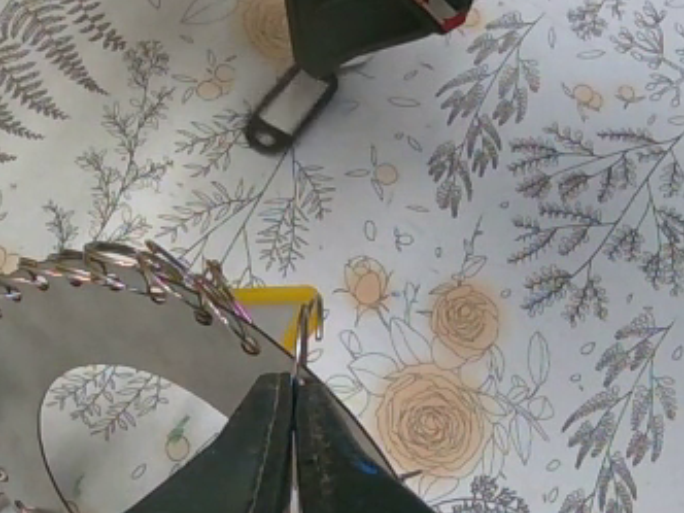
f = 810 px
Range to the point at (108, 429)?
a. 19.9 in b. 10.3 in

b. 10.3 in

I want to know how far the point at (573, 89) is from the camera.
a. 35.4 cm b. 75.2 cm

a. 35.4 cm

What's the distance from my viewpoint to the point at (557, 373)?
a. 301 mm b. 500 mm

a. 301 mm

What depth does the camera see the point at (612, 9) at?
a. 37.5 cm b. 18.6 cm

a. 37.5 cm

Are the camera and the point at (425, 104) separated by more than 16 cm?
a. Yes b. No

a. Yes

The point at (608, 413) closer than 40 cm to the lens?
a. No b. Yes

b. Yes

